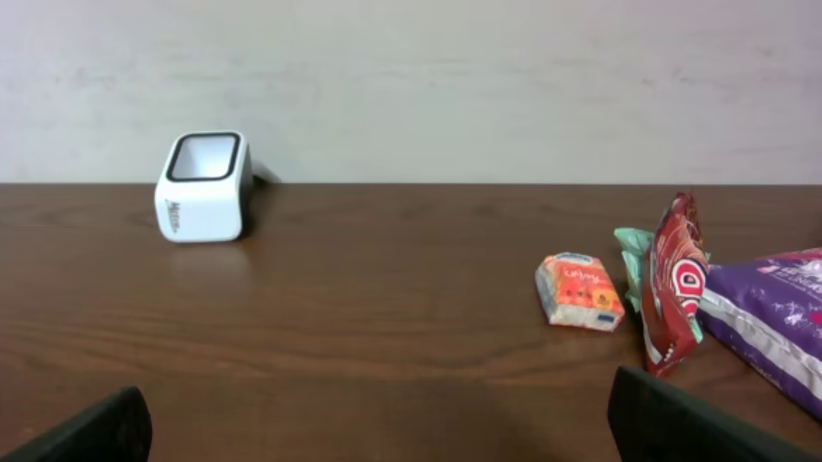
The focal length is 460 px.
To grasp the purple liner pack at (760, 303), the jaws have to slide right.
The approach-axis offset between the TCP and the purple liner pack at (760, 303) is 193 millimeters.
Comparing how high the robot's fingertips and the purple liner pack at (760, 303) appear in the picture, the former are lower.
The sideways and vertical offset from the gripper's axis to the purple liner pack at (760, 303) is 264 millimeters to the right and 87 millimeters down.
